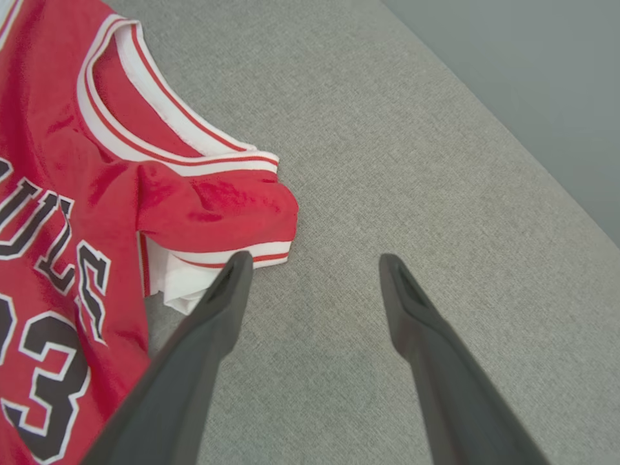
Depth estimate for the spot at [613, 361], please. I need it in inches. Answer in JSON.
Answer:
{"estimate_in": 9.8}
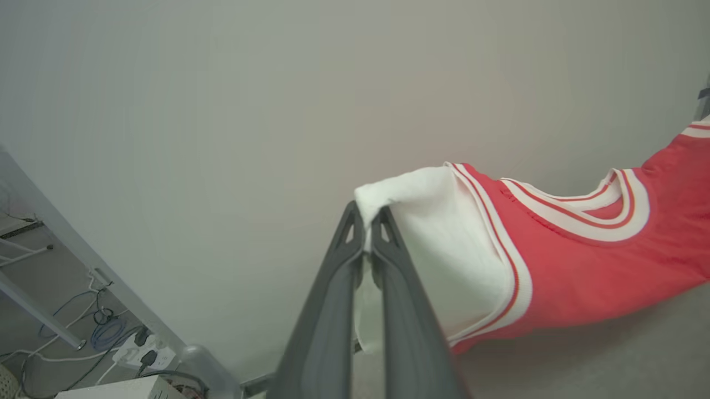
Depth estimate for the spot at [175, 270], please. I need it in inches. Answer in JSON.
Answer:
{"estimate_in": 15.4}
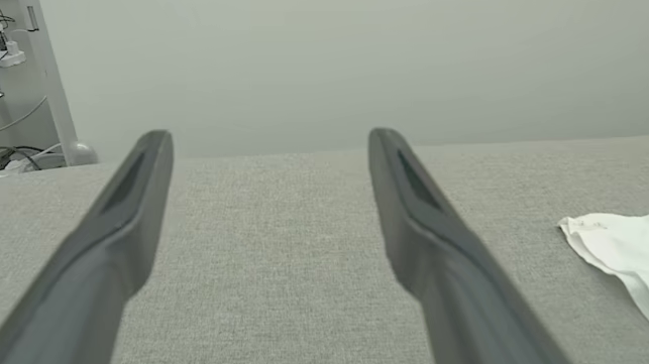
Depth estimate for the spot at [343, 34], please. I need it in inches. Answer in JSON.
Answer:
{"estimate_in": 24.5}
